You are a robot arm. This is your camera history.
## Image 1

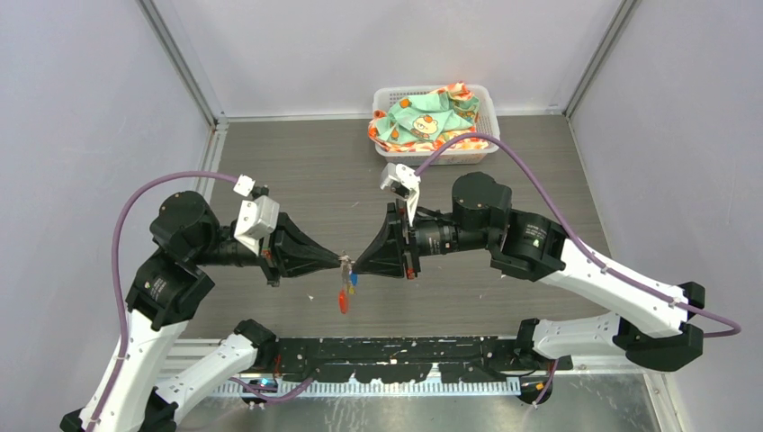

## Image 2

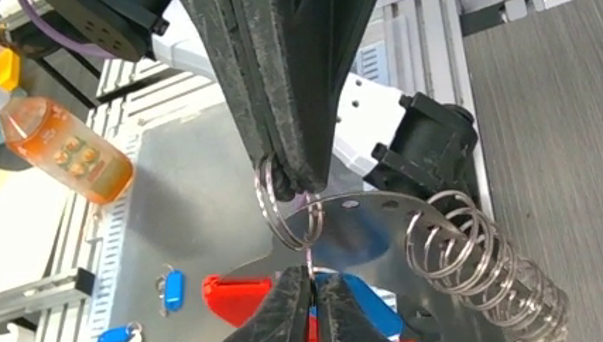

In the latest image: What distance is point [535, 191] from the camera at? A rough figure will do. 553 mm
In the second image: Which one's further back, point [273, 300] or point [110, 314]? point [110, 314]
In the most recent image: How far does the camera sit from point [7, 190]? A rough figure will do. 1691 mm
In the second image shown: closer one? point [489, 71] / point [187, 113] point [489, 71]
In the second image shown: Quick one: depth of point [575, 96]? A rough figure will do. 582 mm
